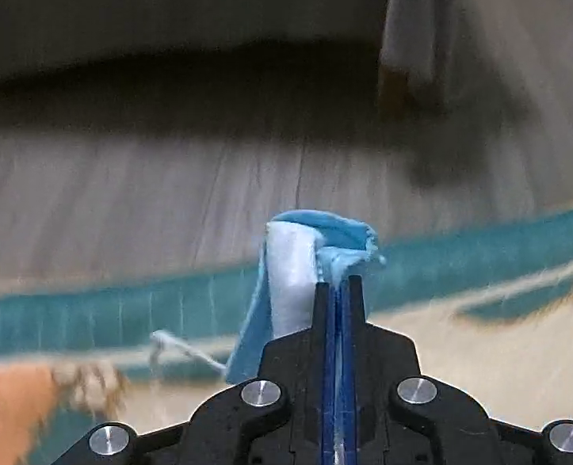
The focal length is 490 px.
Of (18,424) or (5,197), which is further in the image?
(5,197)

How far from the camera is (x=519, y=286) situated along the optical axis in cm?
27.8

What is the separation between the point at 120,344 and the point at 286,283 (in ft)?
0.609

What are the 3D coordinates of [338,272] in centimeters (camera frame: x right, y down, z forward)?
(1.4, 1.0, 12.7)

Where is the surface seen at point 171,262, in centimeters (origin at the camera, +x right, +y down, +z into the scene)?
(-14.3, 3.9, 59.7)

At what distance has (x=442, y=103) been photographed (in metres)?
0.715

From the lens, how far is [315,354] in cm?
9.7

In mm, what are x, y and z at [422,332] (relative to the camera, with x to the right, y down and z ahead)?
(77, 59, 272)

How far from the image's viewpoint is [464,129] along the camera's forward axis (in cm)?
70.9

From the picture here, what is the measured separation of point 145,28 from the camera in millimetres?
644

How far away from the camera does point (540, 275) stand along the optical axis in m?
0.280

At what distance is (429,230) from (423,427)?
1.810 feet

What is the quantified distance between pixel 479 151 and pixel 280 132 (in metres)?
0.302

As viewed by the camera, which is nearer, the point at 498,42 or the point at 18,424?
the point at 18,424

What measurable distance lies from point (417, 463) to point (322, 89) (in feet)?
2.503

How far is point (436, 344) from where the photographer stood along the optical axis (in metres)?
0.268

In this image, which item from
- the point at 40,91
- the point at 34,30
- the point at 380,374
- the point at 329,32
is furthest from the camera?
the point at 40,91

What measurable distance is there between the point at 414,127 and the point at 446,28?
0.164 metres

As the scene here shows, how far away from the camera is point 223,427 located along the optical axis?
0.074 meters

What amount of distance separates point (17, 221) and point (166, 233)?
9.80 inches

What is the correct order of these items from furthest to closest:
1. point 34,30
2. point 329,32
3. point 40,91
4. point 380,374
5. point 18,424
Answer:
1. point 40,91
2. point 34,30
3. point 329,32
4. point 18,424
5. point 380,374

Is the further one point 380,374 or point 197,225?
point 197,225

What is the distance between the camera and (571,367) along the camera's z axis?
9.80 inches
